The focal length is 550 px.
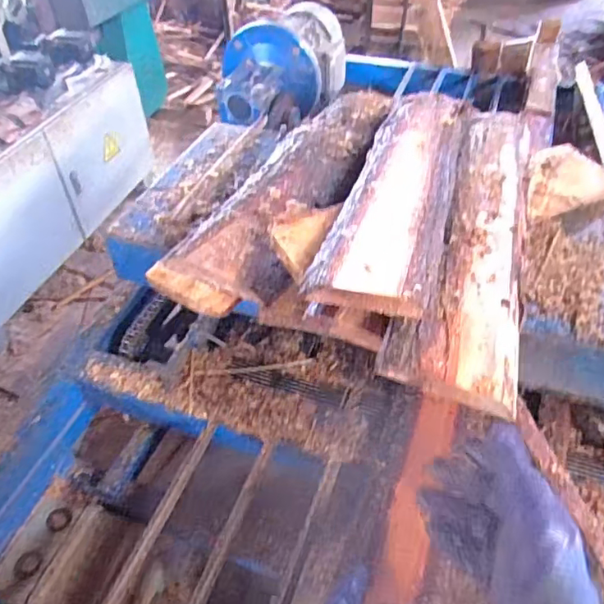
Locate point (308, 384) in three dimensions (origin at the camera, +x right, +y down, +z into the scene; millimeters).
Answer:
(7, 100, 670)

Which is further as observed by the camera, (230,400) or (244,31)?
(244,31)

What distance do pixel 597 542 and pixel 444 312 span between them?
21.4 cm

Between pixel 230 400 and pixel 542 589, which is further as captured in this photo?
pixel 230 400

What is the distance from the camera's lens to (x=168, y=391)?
67.1 centimetres

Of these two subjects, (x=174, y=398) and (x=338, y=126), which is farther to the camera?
(x=338, y=126)

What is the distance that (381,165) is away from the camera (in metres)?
0.63

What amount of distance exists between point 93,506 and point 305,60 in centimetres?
82.2

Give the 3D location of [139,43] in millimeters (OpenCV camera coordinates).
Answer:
(-723, -1154, 2458)

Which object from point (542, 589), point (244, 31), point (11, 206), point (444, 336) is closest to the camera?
point (542, 589)

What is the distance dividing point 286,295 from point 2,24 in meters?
2.02

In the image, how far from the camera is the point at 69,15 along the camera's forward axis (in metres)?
2.11

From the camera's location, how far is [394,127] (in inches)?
28.58

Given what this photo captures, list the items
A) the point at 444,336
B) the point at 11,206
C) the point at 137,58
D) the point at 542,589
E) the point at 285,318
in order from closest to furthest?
the point at 542,589
the point at 444,336
the point at 285,318
the point at 11,206
the point at 137,58

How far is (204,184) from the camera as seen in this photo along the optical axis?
740 millimetres

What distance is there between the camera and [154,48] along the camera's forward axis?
2568 mm

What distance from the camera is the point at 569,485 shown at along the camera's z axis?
45.7 cm

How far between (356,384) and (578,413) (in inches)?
10.13

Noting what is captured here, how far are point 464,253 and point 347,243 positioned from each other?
0.12 m

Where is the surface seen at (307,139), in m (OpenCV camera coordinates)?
(0.007, -0.221, 0.750)

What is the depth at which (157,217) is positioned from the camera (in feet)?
2.27

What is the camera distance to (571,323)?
54.8 cm

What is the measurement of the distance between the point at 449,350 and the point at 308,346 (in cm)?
29.2
